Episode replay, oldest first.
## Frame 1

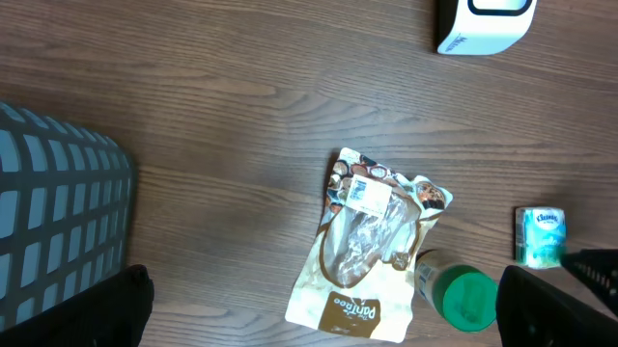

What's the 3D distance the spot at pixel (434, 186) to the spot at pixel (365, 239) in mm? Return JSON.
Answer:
{"value_mm": 107}
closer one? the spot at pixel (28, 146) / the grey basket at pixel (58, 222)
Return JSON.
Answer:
{"value": "spot at pixel (28, 146)"}
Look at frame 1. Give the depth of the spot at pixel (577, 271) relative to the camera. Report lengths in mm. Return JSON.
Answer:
{"value_mm": 363}
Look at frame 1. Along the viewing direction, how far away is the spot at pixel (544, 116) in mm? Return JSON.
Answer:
{"value_mm": 415}
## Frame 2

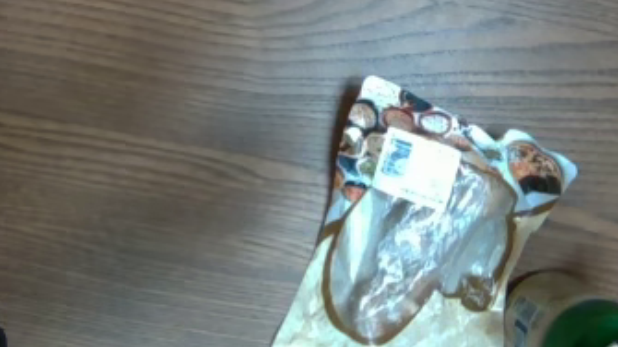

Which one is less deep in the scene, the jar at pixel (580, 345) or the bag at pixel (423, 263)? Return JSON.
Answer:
{"value": "jar"}
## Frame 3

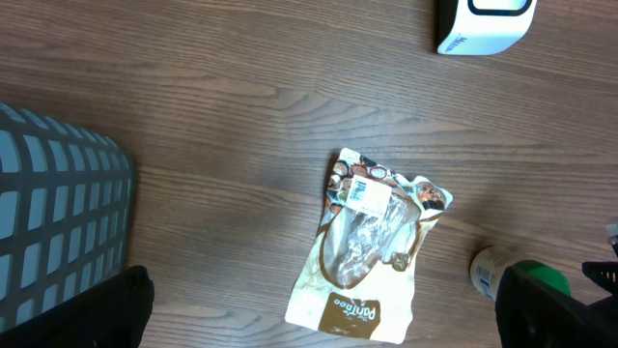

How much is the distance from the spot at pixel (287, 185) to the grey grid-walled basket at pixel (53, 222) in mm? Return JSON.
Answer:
{"value_mm": 232}
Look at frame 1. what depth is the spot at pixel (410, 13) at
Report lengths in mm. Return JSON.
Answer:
{"value_mm": 396}
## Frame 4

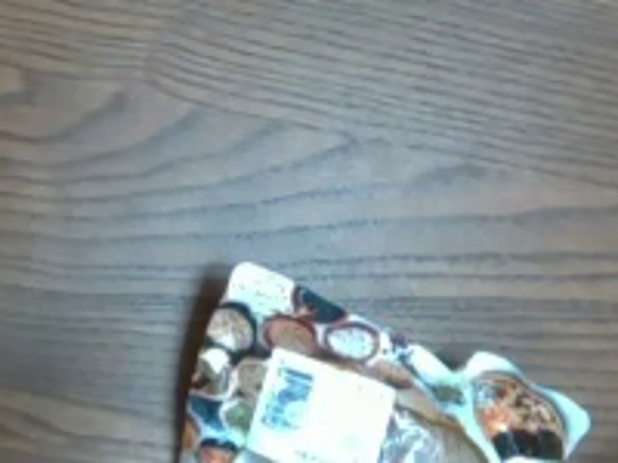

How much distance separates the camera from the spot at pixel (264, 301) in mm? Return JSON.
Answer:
{"value_mm": 373}
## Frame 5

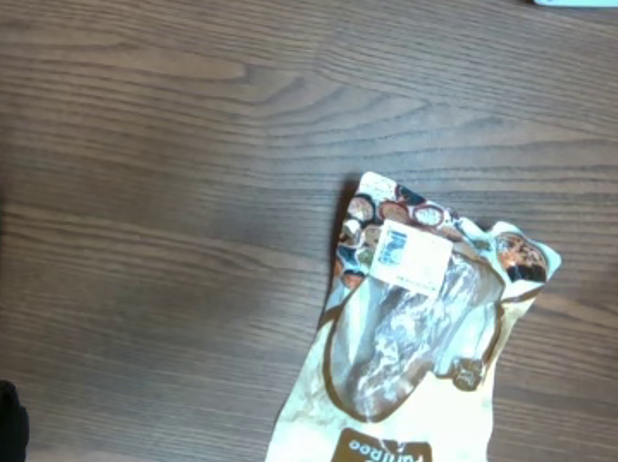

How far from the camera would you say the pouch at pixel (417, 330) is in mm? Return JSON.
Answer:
{"value_mm": 379}
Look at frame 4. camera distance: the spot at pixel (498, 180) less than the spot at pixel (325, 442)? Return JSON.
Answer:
{"value": false}
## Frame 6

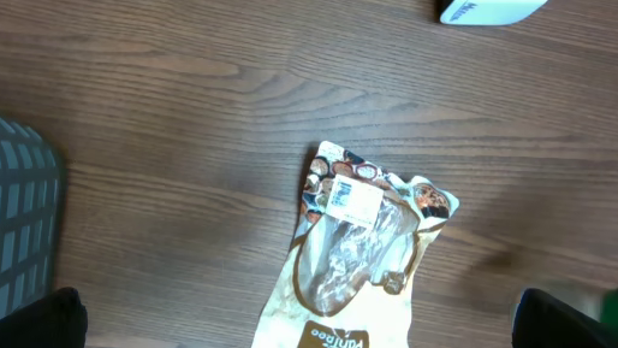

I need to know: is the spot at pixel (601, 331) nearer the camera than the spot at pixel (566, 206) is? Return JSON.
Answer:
{"value": true}
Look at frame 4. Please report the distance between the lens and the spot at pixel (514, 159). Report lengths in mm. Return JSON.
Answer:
{"value_mm": 429}
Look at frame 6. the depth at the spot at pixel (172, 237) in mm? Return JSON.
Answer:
{"value_mm": 380}
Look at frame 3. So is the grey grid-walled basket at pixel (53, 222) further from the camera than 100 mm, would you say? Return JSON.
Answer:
{"value": true}
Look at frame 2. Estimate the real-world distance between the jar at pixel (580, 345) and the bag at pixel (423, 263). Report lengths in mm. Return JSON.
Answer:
{"value_mm": 101}
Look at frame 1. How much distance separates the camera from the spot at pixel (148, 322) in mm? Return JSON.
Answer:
{"value_mm": 388}
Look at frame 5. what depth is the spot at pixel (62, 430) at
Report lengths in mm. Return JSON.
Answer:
{"value_mm": 391}
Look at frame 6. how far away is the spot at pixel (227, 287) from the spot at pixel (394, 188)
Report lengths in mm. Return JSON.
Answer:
{"value_mm": 193}
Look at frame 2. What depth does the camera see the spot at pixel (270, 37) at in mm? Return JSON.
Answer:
{"value_mm": 384}
